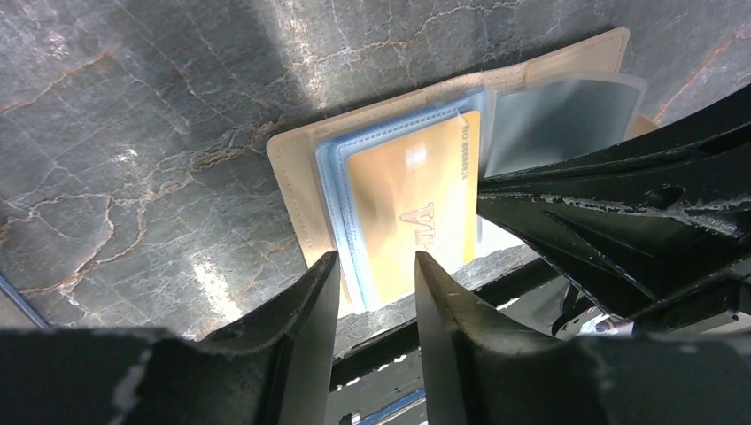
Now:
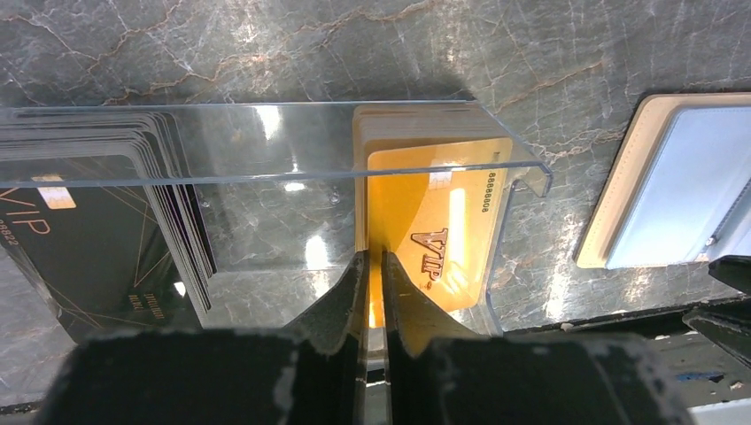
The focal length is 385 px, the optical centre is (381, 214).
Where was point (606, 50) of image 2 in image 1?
[99, 32]
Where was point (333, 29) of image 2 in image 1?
out of view
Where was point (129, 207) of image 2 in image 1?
out of view
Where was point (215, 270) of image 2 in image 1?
out of view
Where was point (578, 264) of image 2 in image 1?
hidden
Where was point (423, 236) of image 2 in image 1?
moved
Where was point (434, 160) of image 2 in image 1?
moved
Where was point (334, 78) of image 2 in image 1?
out of view
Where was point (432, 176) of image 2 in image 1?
moved
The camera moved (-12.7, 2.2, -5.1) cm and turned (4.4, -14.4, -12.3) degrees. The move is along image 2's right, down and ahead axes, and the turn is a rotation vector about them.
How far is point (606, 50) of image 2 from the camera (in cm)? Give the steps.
In image 1: (99, 32)
Lens distortion: small
Without the rotation = (99, 32) rotated by (-4.4, 14.4, 12.3) degrees = (266, 48)
Shift in x = 266 - 606 = -340 px
Pixels from centre = 266 - 381 = -115 px
Depth = (focal length * move right - pixels from centre * move ahead) / shift = (385 * (-12.7) - (-115) * (-5.1)) / (-340) = (-4889.5 - 586.5) / (-340) = -5476 / (-340) = 16.1 cm
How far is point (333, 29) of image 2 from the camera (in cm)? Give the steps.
In image 1: out of view, so can't triangulate
Estimated depth ≈ 14.4 cm
